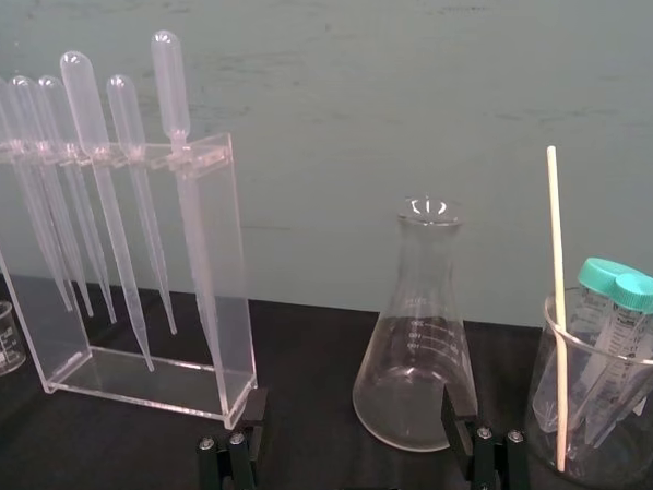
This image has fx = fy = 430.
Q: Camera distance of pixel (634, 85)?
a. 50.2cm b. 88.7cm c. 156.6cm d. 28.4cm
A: a. 50.2cm
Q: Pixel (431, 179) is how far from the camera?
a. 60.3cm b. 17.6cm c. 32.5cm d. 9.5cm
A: a. 60.3cm
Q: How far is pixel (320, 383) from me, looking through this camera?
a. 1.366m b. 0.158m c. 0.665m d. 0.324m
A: d. 0.324m
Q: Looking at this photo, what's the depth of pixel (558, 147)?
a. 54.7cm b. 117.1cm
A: a. 54.7cm
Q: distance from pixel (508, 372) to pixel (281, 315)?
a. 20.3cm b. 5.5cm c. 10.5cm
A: a. 20.3cm
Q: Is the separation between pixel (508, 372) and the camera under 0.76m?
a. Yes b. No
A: a. Yes
